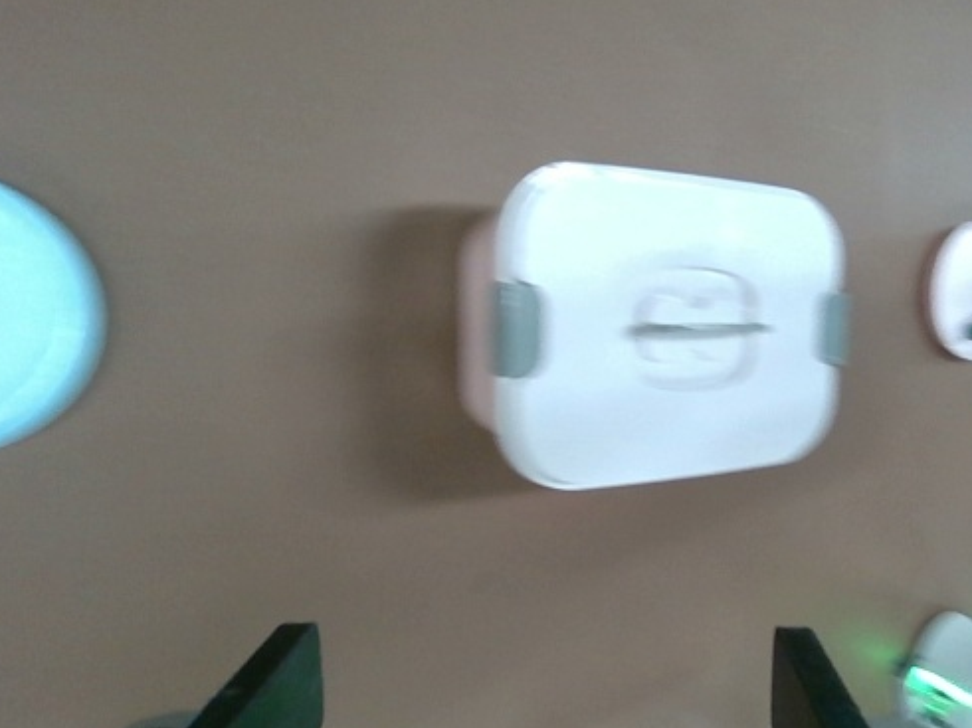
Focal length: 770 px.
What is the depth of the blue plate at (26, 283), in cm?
50.7
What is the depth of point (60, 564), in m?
0.54
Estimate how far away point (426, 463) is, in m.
0.67
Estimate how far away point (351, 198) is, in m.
0.61
